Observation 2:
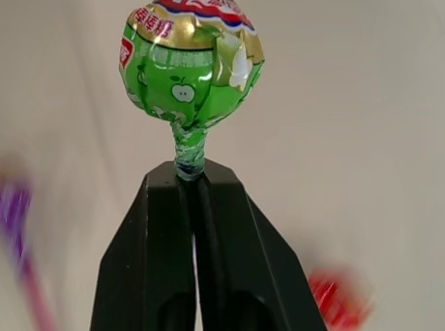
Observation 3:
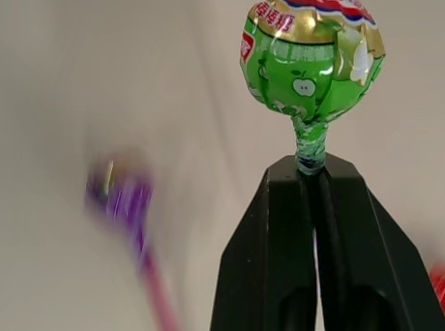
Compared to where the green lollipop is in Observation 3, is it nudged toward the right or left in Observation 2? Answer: Left
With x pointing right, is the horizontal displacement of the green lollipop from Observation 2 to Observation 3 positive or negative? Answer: Positive
